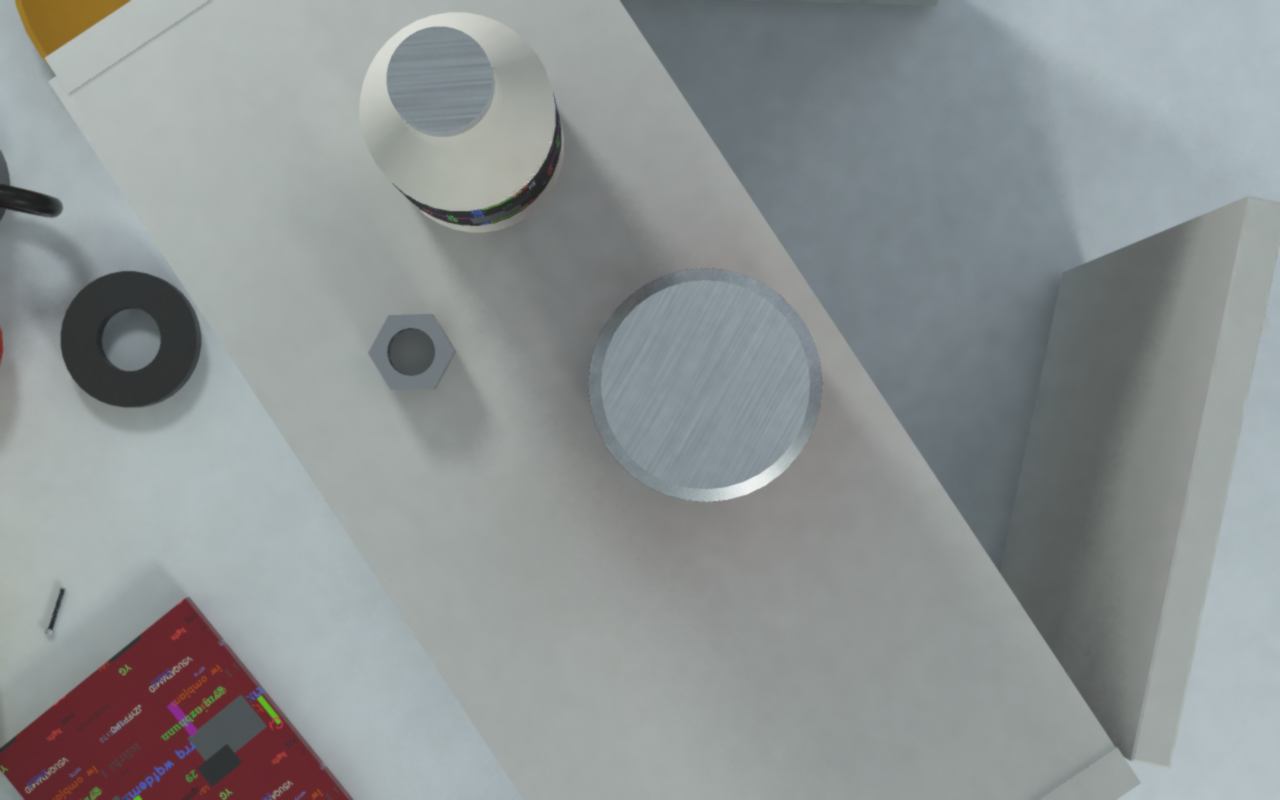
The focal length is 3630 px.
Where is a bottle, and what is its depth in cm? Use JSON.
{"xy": [463, 121], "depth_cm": 102.6}
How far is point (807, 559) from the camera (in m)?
1.255
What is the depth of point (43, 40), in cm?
179.4
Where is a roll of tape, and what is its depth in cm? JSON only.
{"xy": [93, 322], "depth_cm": 180.6}
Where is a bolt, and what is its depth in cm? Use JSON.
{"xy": [55, 613], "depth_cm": 182.0}
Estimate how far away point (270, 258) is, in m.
1.257
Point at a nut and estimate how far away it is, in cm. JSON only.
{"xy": [385, 344], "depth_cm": 124.3}
